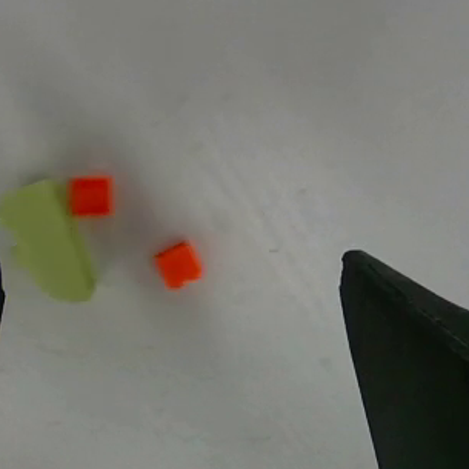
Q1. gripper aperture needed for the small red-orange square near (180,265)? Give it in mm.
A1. 16

